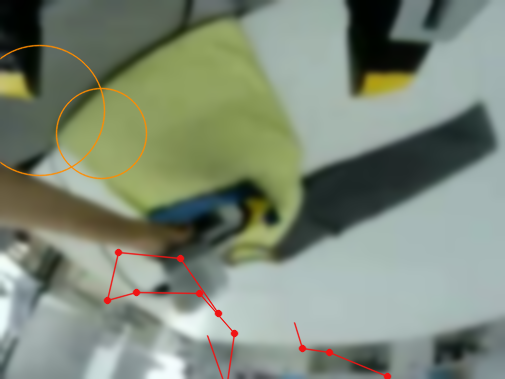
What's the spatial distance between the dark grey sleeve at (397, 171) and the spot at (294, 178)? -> 15.4 centimeters
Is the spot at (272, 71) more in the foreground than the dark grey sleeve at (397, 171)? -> Yes
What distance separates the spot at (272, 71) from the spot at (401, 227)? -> 33.9 centimeters
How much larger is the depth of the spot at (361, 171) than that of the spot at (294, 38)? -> 10.8 centimeters
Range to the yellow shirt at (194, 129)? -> 35.4 centimeters
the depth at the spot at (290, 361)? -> 215.1 centimeters
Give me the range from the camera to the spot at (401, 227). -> 42.7 centimeters
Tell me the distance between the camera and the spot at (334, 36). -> 24.3 centimeters
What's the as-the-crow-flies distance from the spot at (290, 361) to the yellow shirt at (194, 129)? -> 249.8 centimeters
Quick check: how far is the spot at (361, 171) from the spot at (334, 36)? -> 18.7 centimeters
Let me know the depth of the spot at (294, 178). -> 38.6 centimeters
